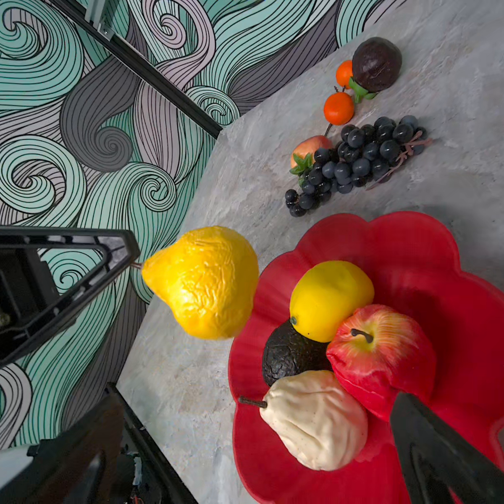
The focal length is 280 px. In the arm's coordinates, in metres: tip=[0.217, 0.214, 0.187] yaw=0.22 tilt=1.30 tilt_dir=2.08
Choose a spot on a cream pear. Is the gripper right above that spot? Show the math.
Cream pear: at (317, 419)
Spot straight below the gripper: (442, 458)
Offset right in the image ≈ -0.052 m
Offset up in the image ≈ 0.020 m
Image right, in the arm's axes = (cos(yaw), sin(yaw)) = (cos(0.22), sin(0.22)) = (0.976, 0.218)
Image up, in the arm's axes = (-sin(yaw), cos(yaw)) = (-0.218, 0.976)
Move = offset right × image right + offset up × image up = -0.052 × (0.976, 0.218) + 0.020 × (-0.218, 0.976) = (-0.055, 0.008) m
Target = tip + move = (0.217, 0.214) + (-0.055, 0.008) = (0.162, 0.222) m
Length of the move = √((-0.055)² + 0.008²) = 0.056 m
Lined up (within 0.02 m)? 0.056 ≥ 0.02, so no
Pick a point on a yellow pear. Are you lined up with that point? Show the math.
Yellow pear: at (203, 284)
Spot straight below the gripper: (442, 458)
Offset right in the image ≈ -0.020 m
Offset up in the image ≈ 0.051 m
Image right, in the arm's axes = (cos(yaw), sin(yaw)) = (cos(0.22), sin(0.22)) = (0.976, 0.218)
Image up, in the arm's axes = (-sin(yaw), cos(yaw)) = (-0.218, 0.976)
Move = offset right × image right + offset up × image up = -0.020 × (0.976, 0.218) + 0.051 × (-0.218, 0.976) = (-0.031, 0.045) m
Target = tip + move = (0.217, 0.214) + (-0.031, 0.045) = (0.186, 0.259) m
Length of the move = √((-0.031)² + 0.045²) = 0.055 m
Lined up (within 0.02 m)? 0.055 ≥ 0.02, so no
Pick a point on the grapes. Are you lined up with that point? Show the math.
Grapes: at (360, 156)
Spot straight below the gripper: (442, 458)
Offset right in the image ≈ 0.035 m, after correcting for the viewing angle (in raw pixels, the point is left of the landing spot)
Offset up in the image ≈ 0.251 m
Image right, in the arm's axes = (cos(yaw), sin(yaw)) = (cos(0.22), sin(0.22)) = (0.976, 0.218)
Image up, in the arm's axes = (-sin(yaw), cos(yaw)) = (-0.218, 0.976)
Move = offset right × image right + offset up × image up = 0.035 × (0.976, 0.218) + 0.251 × (-0.218, 0.976) = (-0.021, 0.253) m
Target = tip + move = (0.217, 0.214) + (-0.021, 0.253) = (0.196, 0.467) m
Length of the move = √((-0.021)² + 0.253²) = 0.254 m
Lined up (within 0.02 m)? 0.254 ≥ 0.02, so no
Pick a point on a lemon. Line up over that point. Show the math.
Lemon: at (329, 300)
Spot straight below the gripper: (442, 458)
Offset right in the image ≈ -0.023 m
Offset up in the image ≈ 0.094 m
Image right, in the arm's axes = (cos(yaw), sin(yaw)) = (cos(0.22), sin(0.22)) = (0.976, 0.218)
Image up, in the arm's axes = (-sin(yaw), cos(yaw)) = (-0.218, 0.976)
Move = offset right × image right + offset up × image up = -0.023 × (0.976, 0.218) + 0.094 × (-0.218, 0.976) = (-0.043, 0.087) m
Target = tip + move = (0.217, 0.214) + (-0.043, 0.087) = (0.174, 0.301) m
Length of the move = √((-0.043)² + 0.087²) = 0.097 m
Lined up to begin with (within 0.02 m)? 0.097 ≥ 0.02, so no
